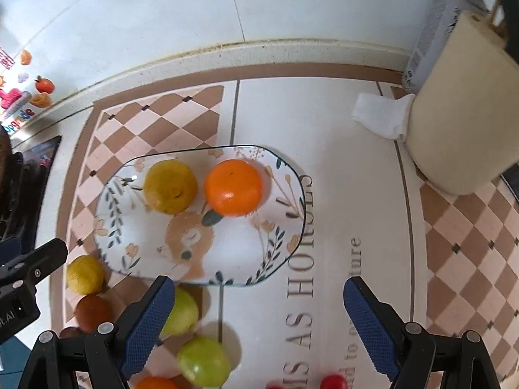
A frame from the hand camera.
With x growing to the right, is centre_x minus the lemon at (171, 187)'s x less than zero? Answer: no
Scanning this image right to left, as in Arabic, would you reach the lemon before or after the centre? Answer: after
